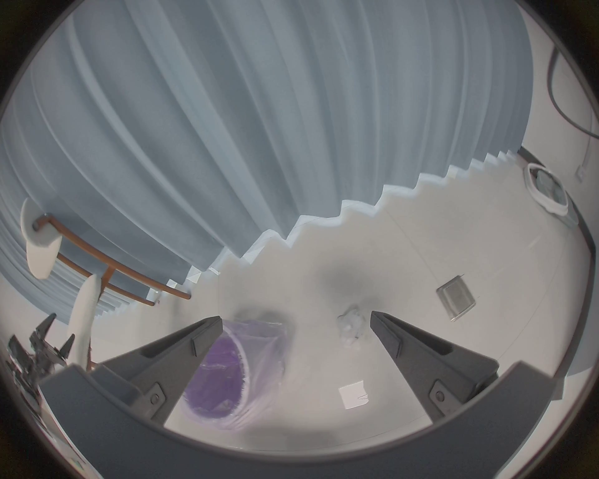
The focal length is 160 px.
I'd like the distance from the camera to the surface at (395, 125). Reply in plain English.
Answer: The surface at (395, 125) sits 41.7 cm from the camera.
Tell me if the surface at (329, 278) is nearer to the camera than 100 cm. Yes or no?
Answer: Yes.
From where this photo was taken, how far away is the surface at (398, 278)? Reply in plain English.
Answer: The distance from the camera to the surface at (398, 278) is 46.9 cm.
